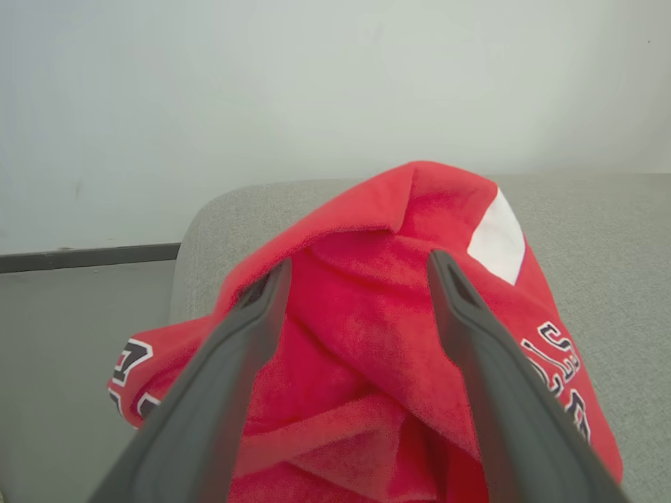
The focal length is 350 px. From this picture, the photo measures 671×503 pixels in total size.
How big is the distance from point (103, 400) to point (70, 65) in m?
0.55

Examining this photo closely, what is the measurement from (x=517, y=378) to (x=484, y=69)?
2.446 ft

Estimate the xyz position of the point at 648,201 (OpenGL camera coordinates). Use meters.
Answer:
(0.464, 0.075, -0.493)

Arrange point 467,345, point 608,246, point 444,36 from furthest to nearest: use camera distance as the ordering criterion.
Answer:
1. point 444,36
2. point 608,246
3. point 467,345

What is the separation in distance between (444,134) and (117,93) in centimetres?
61.1

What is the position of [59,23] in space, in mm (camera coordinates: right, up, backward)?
(-399, 331, -505)

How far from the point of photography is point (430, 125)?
28.46 inches

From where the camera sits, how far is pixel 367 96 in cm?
66.4

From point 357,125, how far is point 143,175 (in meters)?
0.42

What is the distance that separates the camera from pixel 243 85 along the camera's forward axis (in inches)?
24.03

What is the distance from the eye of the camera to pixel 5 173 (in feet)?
2.01

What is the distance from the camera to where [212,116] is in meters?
0.63

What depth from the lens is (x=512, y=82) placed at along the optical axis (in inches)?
27.22

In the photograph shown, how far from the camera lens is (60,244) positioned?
2.372ft

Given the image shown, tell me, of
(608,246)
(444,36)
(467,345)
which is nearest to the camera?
(467,345)

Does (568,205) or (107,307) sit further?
(107,307)

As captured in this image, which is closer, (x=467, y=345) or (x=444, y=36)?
(x=467, y=345)

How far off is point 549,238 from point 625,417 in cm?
21.5

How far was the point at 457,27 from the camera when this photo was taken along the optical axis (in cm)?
61.2

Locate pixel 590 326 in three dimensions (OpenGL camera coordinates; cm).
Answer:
(23.0, -6.7, -29.7)

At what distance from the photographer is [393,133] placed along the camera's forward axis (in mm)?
720

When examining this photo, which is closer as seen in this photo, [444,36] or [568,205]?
[568,205]

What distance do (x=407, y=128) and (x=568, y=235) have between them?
16.19 inches
